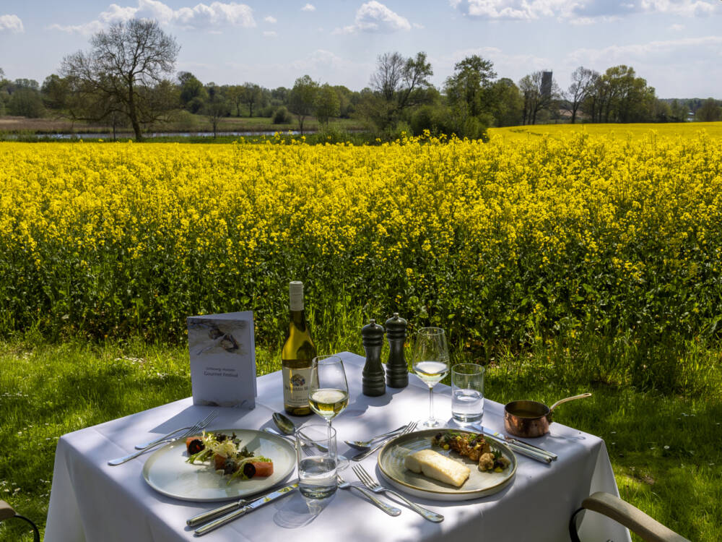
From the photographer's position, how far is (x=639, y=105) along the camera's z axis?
4400cm

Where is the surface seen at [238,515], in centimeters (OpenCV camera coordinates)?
(-26, 53, 127)

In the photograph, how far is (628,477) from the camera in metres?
3.02

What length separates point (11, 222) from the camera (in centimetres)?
601

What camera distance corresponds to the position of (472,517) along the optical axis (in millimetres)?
1268

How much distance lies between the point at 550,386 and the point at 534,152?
688cm

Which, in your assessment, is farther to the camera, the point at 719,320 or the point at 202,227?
the point at 202,227

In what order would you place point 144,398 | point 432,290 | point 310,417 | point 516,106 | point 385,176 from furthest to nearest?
point 516,106, point 385,176, point 432,290, point 144,398, point 310,417

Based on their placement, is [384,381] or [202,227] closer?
[384,381]

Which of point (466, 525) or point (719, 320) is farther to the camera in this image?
point (719, 320)

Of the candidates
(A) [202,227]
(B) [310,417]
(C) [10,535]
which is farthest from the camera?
(A) [202,227]

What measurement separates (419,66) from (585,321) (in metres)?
47.4

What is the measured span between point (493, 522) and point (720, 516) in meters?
1.99

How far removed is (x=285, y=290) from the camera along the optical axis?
4.79m

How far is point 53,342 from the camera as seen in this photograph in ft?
16.5

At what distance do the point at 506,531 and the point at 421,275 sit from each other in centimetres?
346

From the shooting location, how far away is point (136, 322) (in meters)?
5.12

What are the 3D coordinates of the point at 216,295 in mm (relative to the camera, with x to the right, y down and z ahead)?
(-1223, 204, 4969)

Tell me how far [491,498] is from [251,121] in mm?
64518

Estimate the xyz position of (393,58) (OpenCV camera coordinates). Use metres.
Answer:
(2.65, -17.08, 47.41)

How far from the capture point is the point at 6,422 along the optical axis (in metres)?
3.62

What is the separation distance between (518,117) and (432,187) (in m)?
45.4

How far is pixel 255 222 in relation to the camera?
628 cm
